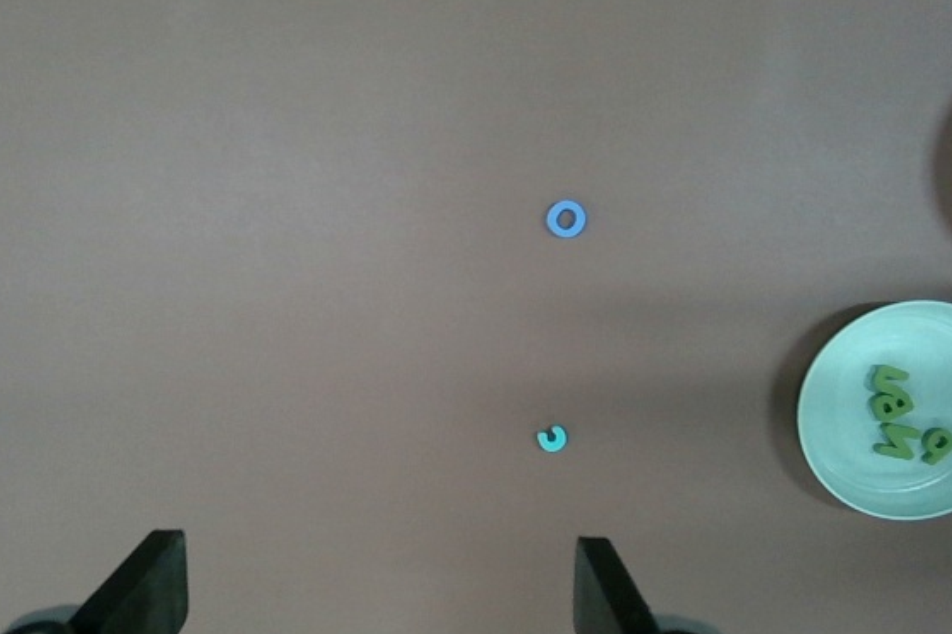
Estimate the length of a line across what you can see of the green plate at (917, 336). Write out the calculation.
Physical span ≈ 18.7 cm
Edge pixels: (880, 309), (880, 515)
Span in pixels = 515 - 309 = 206 px
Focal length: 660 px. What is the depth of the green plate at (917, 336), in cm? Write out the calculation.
Distance = focal length · physical span / span in pixels = 660 · 18.7 / 206 = 59.9 cm
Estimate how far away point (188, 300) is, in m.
0.623
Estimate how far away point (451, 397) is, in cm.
62.1
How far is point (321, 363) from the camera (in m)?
0.624
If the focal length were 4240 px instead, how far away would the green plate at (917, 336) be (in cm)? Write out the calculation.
Distance = focal length · physical span / span in pixels = 4240 · 18.7 / 206 = 384.9 cm
